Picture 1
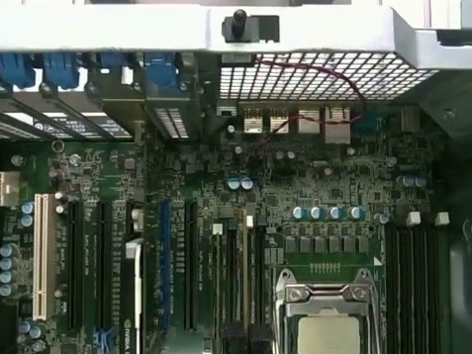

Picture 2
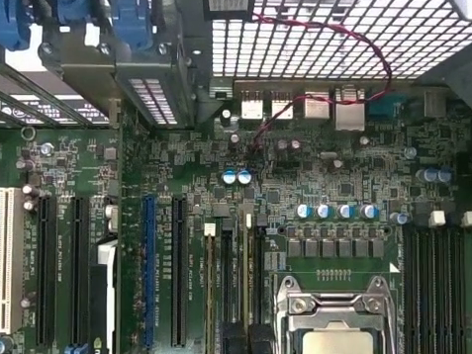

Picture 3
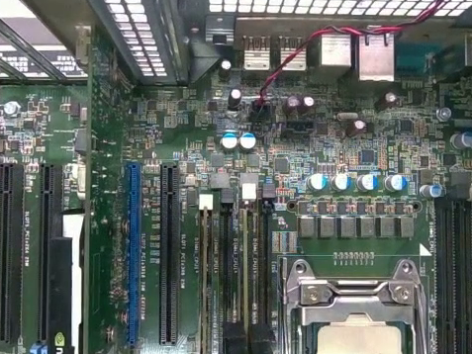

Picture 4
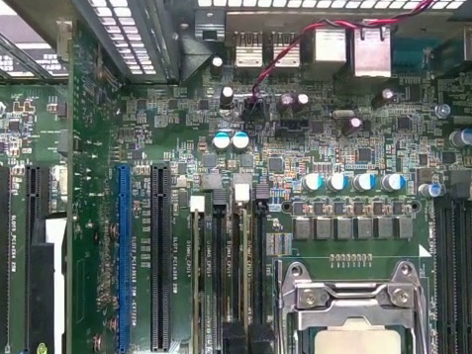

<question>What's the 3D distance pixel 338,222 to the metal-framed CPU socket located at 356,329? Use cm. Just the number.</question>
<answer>5.3</answer>
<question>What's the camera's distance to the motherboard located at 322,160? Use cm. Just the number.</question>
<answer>20.3</answer>
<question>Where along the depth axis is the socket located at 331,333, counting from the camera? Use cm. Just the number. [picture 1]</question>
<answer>27.0</answer>
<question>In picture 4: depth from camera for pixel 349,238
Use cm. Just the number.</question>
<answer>19.6</answer>
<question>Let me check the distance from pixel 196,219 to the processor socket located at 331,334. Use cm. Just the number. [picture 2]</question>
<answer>10.8</answer>
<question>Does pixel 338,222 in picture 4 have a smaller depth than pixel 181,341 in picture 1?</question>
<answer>Yes</answer>
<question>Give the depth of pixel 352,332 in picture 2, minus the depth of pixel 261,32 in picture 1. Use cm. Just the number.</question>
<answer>9.8</answer>
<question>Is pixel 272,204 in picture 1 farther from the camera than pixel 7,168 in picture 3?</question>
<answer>Yes</answer>
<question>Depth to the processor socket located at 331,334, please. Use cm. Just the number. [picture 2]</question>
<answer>23.5</answer>
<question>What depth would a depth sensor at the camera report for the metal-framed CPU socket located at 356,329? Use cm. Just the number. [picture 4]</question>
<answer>19.1</answer>
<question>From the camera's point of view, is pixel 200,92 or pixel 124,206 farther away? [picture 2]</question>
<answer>pixel 200,92</answer>
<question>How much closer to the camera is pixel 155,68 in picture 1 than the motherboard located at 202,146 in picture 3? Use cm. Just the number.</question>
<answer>4.5</answer>
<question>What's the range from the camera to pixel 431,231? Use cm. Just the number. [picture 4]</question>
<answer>20.3</answer>
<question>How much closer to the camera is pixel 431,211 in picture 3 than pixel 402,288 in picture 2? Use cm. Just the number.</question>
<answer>3.6</answer>
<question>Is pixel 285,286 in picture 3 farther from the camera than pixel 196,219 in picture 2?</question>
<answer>No</answer>
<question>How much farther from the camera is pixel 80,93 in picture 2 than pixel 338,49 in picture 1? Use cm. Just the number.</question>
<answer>2.6</answer>
